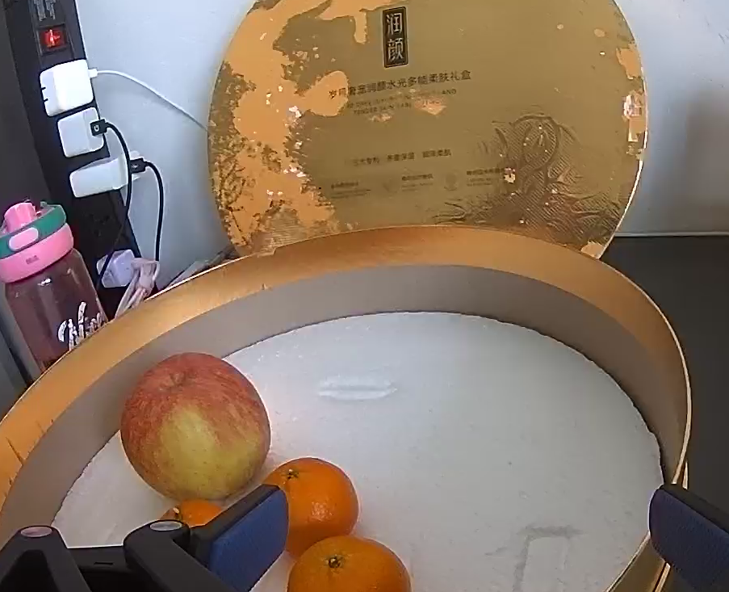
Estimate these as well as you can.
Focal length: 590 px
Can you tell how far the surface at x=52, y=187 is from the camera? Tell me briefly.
The surface at x=52, y=187 sits about 58 cm away.
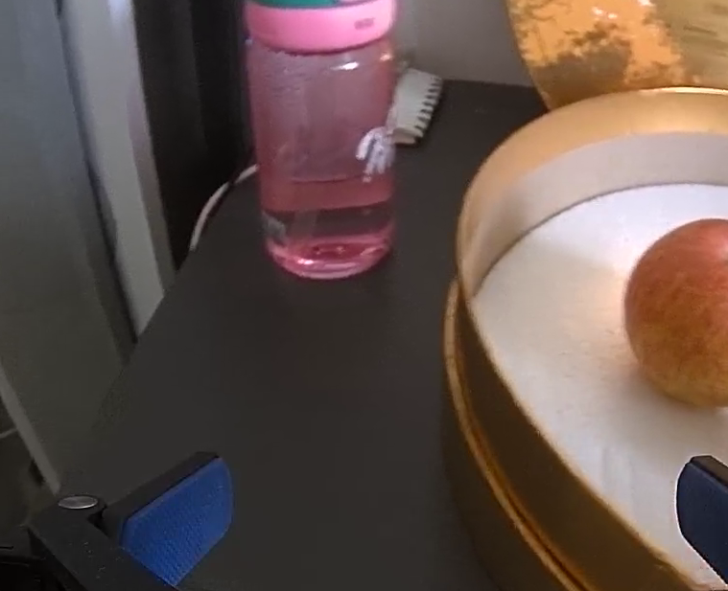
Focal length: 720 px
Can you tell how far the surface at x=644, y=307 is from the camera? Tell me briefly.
The surface at x=644, y=307 sits about 27 cm away.
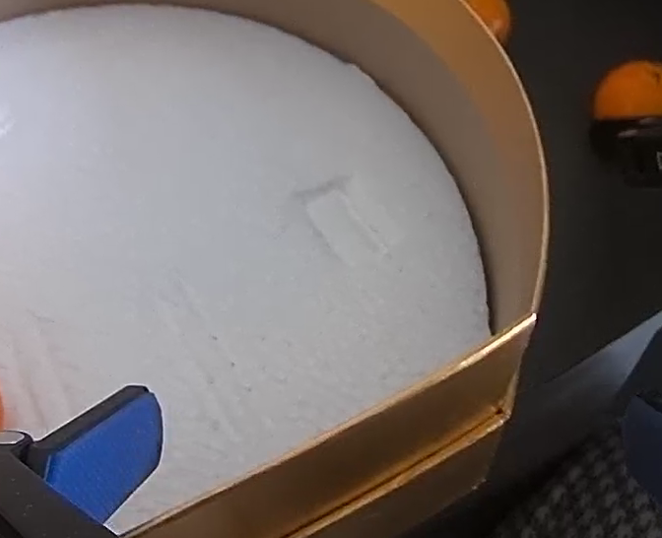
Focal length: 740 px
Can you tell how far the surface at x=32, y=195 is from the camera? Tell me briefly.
The surface at x=32, y=195 sits about 28 cm away.
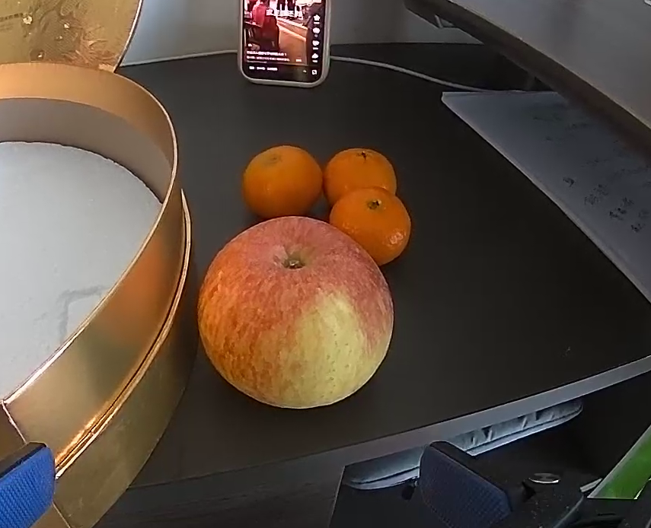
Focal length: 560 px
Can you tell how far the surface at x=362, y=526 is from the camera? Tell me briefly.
The surface at x=362, y=526 sits about 46 cm away.
